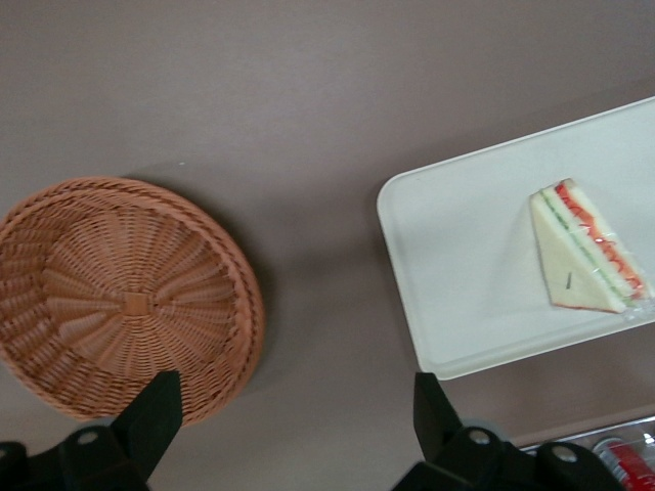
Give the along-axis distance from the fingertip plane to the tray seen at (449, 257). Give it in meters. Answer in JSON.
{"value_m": 0.298}
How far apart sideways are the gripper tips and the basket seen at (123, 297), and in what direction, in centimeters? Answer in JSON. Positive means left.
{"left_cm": 22.1}
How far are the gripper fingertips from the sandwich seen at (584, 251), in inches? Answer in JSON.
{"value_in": 14.0}
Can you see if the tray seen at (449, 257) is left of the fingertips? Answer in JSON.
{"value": false}
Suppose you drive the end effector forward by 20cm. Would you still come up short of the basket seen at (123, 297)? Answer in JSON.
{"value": true}
